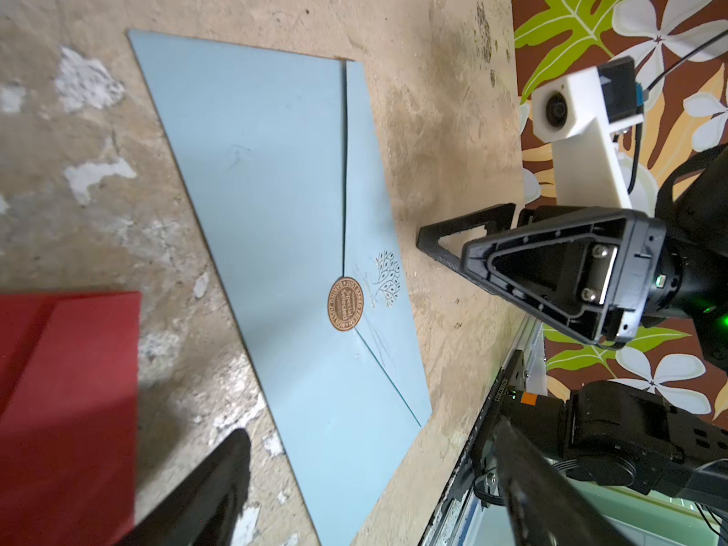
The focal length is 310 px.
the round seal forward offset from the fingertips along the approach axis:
7.7 centimeters.
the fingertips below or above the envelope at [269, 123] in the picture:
Below.
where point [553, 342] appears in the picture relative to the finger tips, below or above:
Above.
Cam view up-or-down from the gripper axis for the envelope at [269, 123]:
Up.
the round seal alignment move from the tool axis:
Left by 1.7 centimeters / up by 0.4 centimeters.
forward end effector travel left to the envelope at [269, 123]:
7.5 centimeters.
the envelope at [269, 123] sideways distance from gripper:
Left by 4.4 centimeters.
